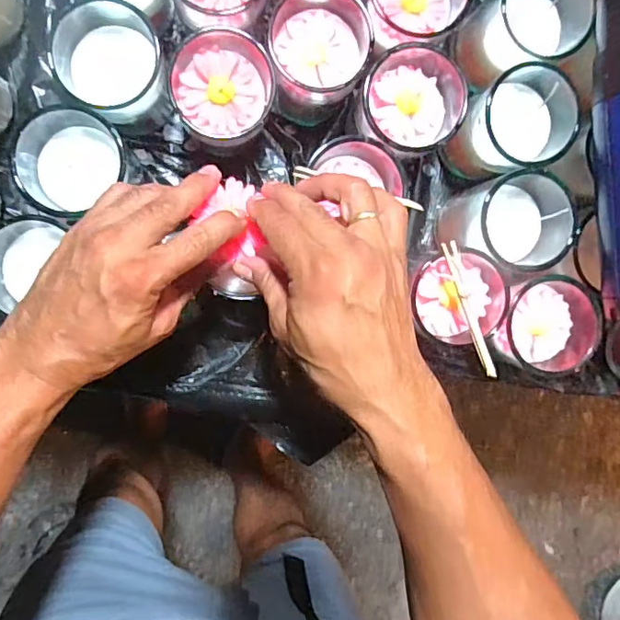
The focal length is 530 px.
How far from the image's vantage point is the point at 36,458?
1.124 m

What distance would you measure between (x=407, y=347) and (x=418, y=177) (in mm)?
209

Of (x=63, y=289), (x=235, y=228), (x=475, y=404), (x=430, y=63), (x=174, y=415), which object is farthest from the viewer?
(x=475, y=404)

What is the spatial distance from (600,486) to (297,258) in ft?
4.397

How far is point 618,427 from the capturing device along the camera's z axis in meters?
1.307

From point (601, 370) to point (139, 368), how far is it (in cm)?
89.4

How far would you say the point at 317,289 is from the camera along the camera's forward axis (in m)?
0.276

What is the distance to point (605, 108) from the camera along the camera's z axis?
13.65 inches

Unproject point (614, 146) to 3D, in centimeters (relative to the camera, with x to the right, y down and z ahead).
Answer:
(19.7, -10.6, 34.7)

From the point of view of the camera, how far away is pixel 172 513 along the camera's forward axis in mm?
1171

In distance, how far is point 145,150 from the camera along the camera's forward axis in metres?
0.429

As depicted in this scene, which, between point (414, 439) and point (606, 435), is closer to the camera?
point (414, 439)

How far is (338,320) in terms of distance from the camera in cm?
28.0

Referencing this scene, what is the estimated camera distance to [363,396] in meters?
0.290

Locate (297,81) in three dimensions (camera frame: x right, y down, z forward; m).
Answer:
(-0.009, -0.164, 0.374)

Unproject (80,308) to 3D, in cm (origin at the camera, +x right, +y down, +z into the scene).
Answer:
(-12.4, -0.1, 28.0)

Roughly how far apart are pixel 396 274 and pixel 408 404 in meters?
0.074

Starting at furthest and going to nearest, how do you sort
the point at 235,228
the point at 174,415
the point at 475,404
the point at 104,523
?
the point at 475,404, the point at 174,415, the point at 104,523, the point at 235,228

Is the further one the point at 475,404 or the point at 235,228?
the point at 475,404

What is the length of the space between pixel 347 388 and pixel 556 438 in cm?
116.5

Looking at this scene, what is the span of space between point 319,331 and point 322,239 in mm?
53

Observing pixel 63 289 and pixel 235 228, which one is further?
pixel 235 228

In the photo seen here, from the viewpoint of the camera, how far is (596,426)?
129.5 cm
